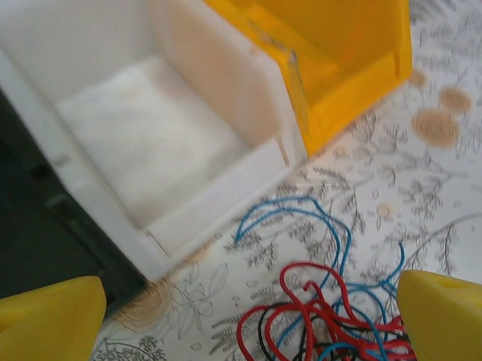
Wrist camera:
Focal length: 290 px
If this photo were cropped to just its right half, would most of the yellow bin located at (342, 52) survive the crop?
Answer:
Yes.
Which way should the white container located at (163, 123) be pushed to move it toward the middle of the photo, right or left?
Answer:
Right.
